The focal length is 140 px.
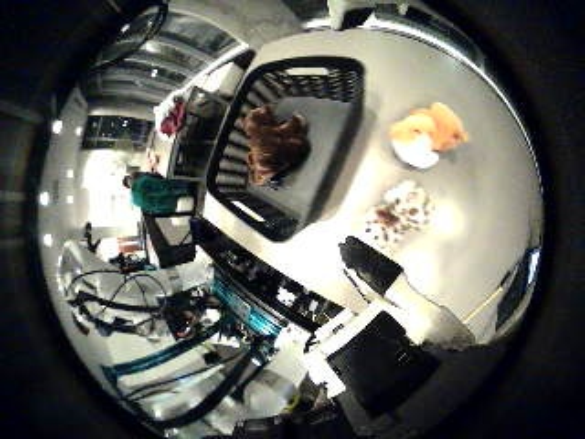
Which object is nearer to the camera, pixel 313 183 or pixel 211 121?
pixel 313 183

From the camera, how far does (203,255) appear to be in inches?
19.40

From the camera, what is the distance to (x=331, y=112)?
0.29m

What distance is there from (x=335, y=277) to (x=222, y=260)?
417 mm

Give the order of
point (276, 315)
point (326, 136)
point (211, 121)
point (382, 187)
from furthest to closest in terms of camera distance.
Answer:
point (211, 121)
point (276, 315)
point (326, 136)
point (382, 187)

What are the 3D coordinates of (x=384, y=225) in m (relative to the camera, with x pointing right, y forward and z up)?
(0.134, 0.171, -0.013)

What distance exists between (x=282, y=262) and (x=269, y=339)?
0.27m

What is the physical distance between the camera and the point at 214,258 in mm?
479

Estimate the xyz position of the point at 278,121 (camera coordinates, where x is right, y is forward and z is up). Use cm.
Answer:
(-3.4, 36.1, 28.3)

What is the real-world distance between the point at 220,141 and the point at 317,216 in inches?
12.00

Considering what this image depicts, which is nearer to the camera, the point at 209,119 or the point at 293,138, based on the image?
the point at 293,138

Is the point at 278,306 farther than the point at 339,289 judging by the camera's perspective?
Yes

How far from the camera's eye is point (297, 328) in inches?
11.98

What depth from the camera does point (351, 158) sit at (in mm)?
281

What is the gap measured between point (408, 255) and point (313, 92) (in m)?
0.45

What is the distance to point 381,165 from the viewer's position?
252mm

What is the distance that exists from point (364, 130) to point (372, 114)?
0.05 meters

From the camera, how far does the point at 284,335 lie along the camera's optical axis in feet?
1.04

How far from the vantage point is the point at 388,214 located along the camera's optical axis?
0.605 ft

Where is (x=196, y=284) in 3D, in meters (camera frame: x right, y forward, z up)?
(-0.362, 0.435, -0.264)

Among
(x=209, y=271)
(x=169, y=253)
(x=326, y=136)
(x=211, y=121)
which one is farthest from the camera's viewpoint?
(x=211, y=121)

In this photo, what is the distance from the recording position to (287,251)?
0.38m

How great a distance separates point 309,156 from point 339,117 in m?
0.12
